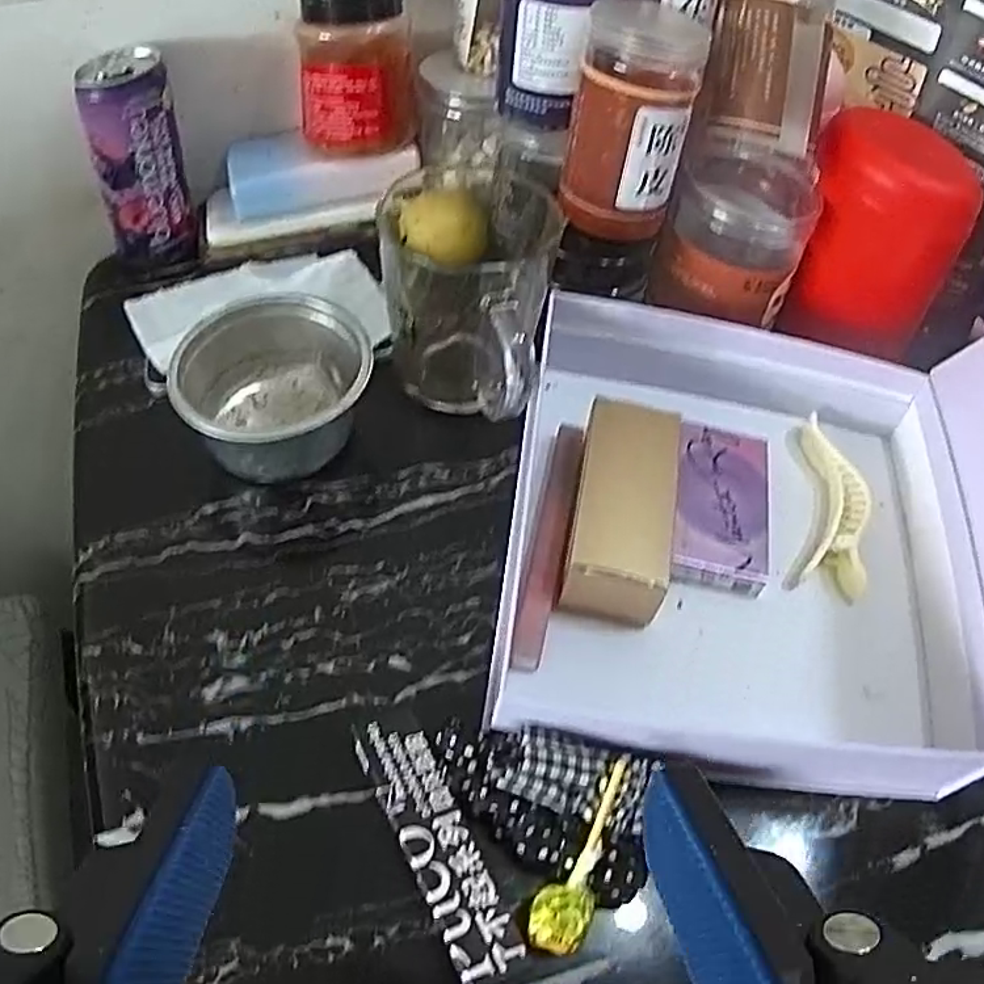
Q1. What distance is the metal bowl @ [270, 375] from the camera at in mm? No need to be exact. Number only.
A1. 422

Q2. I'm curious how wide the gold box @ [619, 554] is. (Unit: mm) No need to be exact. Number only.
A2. 44

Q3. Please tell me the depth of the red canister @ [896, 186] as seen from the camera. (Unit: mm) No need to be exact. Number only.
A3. 337

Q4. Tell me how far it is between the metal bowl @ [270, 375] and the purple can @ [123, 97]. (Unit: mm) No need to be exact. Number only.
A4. 187

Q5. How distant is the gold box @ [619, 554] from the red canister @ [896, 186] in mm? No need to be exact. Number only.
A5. 254

